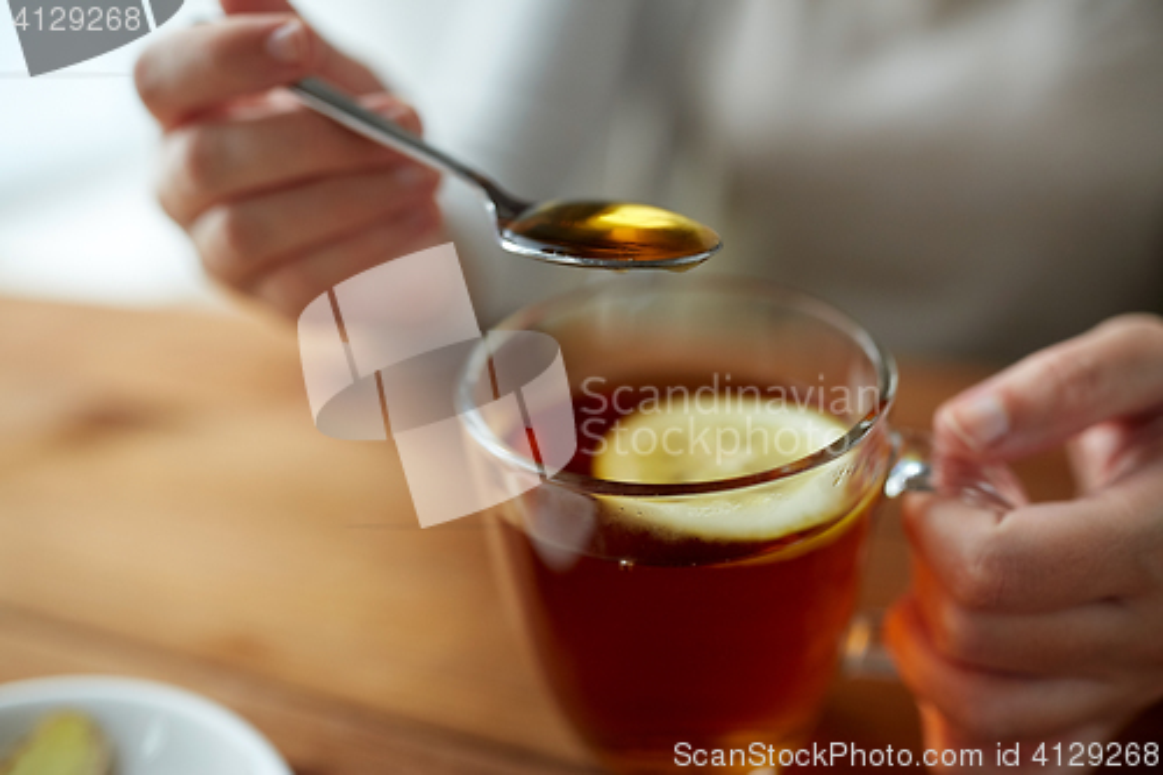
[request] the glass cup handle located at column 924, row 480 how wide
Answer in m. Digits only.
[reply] 0.025
